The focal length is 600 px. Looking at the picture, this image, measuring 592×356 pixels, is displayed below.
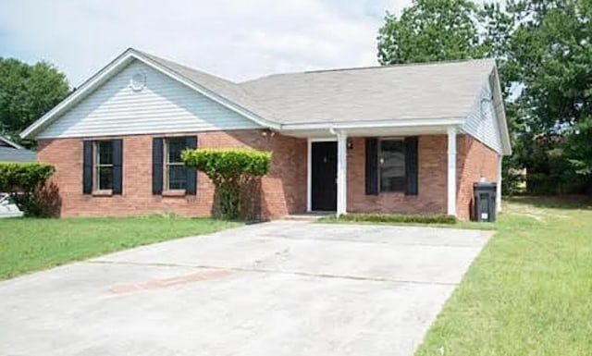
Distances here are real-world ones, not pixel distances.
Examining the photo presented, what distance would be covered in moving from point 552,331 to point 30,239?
9.78 metres

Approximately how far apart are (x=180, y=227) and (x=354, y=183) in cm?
535

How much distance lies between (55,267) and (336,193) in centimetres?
986

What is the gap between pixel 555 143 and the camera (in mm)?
28641

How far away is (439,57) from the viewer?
35438 millimetres

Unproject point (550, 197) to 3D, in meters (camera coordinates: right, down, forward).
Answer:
(12.31, 0.94, 28.77)

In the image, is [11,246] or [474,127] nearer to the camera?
[11,246]

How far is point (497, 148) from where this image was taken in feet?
75.3

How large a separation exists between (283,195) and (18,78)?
165ft

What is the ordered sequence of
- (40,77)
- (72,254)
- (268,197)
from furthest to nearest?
(40,77) → (268,197) → (72,254)

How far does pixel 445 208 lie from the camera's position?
1550cm

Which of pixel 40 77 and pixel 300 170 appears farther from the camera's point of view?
pixel 40 77

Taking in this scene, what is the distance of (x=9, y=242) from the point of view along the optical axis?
11.0 meters

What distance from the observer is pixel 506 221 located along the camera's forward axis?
15.9 meters

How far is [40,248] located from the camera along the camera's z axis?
33.6 ft

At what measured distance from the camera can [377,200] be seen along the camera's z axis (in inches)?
643

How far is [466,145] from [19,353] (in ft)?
44.4

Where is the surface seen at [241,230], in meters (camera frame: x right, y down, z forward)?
(-1.20, 1.17, 13.21)

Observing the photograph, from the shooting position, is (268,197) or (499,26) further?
(499,26)

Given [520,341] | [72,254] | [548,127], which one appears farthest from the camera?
[548,127]

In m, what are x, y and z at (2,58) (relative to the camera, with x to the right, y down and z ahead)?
(-30.44, -12.37, 61.72)

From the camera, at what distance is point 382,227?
13758mm

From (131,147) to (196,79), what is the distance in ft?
9.43
